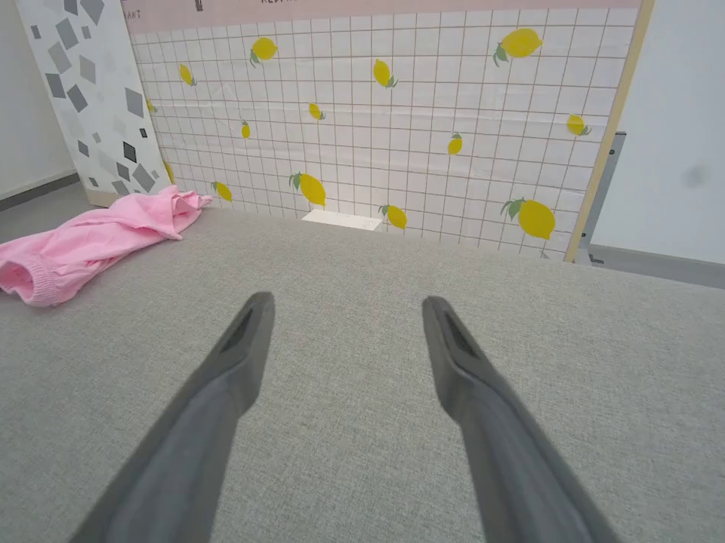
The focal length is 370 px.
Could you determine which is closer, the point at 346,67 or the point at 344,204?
the point at 346,67

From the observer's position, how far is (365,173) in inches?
38.29

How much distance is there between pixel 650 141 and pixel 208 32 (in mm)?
1102

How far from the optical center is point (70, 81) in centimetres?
117.8

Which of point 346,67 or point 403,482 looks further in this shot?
point 346,67

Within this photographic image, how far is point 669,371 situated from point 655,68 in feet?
2.725

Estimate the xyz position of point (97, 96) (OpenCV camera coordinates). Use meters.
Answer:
(-0.894, -0.592, 1.171)

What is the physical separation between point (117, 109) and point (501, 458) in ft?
4.915

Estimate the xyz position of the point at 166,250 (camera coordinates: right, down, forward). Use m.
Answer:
(-0.238, -0.025, 0.436)

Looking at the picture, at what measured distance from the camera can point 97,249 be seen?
1.298 feet

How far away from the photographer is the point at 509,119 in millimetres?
793

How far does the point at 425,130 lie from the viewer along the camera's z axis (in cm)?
86.6

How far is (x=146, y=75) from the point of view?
1.056m

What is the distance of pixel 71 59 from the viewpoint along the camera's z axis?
112.7 centimetres

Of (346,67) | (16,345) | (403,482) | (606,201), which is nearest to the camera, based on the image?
(403,482)

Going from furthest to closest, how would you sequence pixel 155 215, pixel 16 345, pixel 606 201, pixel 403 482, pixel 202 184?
pixel 202 184 > pixel 606 201 > pixel 155 215 > pixel 16 345 > pixel 403 482

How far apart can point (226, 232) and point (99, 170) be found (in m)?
1.274

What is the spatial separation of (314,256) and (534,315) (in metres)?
0.226

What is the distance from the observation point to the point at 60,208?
1.505 m

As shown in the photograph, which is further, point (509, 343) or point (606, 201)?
point (606, 201)

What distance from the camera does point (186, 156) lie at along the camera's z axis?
1.167 m

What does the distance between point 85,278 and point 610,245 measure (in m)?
1.151

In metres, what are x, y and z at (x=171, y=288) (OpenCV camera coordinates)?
(-0.195, 0.017, 0.366)
